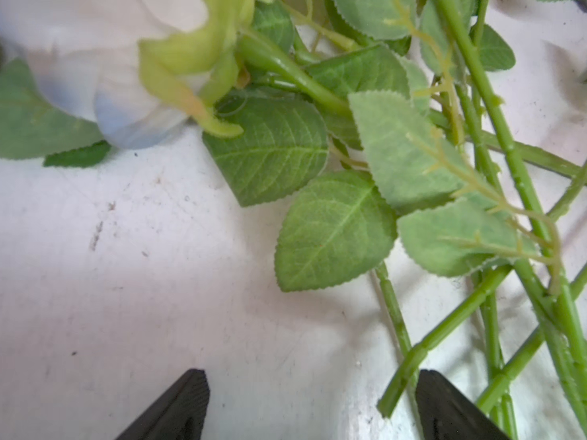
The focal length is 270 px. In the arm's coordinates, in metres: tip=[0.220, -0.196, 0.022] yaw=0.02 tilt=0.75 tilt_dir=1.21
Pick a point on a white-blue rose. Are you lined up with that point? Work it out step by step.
White-blue rose: at (123, 103)
Spot straight below the gripper: (297, 375)
Error right in the picture ≈ -0.059 m
Error up in the picture ≈ 0.077 m
Picture right, in the arm's axes = (cos(yaw), sin(yaw)) = (cos(0.02), sin(0.02)) = (1.000, 0.020)
Picture up, in the arm's axes = (-sin(yaw), cos(yaw)) = (-0.020, 1.000)
Move = error right · picture right + error up · picture up = -0.059 · (1.000, 0.020) + 0.077 · (-0.020, 1.000) = (-0.061, 0.076) m
Goal = tip + move = (0.220, -0.196) + (-0.061, 0.076) = (0.159, -0.120) m
Distance to move = √((-0.061)² + 0.076²) = 0.097 m
Lined up (within 0.02 m)? 0.097 ≥ 0.02, so no
